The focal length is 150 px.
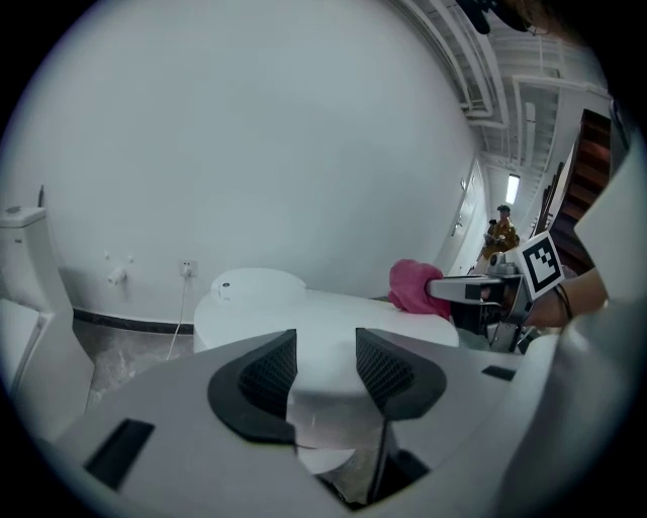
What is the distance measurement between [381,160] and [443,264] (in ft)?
7.146

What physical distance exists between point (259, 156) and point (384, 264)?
1128 mm

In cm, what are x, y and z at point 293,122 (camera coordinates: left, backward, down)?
(12.8, -50.1, -56.1)

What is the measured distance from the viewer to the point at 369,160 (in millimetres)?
736

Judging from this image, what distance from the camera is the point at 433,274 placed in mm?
200

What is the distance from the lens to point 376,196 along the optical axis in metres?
0.867

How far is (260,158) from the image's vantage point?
0.512 m

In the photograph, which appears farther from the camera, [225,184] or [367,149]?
[367,149]

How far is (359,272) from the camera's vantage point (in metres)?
1.094

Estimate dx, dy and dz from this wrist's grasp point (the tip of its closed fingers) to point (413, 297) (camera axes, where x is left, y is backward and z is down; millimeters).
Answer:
(-125, -95, 6)

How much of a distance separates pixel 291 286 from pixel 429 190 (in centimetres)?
136.8

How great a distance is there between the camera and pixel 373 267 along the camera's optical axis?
1.153 metres

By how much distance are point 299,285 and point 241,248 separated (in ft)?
1.035

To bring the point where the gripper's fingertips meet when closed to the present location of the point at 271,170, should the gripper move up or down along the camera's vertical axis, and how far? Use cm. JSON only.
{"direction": "up", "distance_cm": 41.2}

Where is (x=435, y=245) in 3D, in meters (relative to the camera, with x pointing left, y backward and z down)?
(-1.344, -1.618, -0.159)

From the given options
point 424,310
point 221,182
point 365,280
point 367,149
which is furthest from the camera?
point 365,280

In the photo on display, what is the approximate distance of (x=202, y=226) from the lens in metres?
0.512

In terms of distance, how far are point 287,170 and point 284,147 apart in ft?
0.323

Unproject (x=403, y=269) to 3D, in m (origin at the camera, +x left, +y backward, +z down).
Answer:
(-0.127, -0.228, 0.018)

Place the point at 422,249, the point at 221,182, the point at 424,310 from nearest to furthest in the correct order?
the point at 424,310 → the point at 221,182 → the point at 422,249

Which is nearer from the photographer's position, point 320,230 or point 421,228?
point 320,230

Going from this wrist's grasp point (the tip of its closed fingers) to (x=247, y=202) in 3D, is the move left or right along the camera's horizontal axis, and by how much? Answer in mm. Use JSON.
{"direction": "left", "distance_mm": 325}

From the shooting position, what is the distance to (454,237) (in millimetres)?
1917

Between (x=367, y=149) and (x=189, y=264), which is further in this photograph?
(x=367, y=149)

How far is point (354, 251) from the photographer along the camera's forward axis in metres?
0.975

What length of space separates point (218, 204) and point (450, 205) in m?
2.169

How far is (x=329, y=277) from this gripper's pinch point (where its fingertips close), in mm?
858
